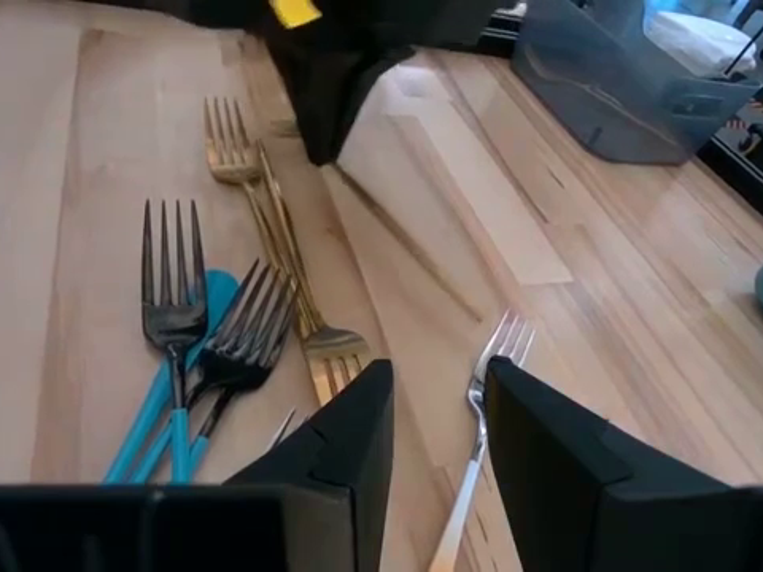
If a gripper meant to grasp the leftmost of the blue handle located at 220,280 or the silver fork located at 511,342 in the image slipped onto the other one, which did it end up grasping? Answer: The silver fork
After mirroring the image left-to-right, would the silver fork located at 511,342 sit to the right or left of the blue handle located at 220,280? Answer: Left
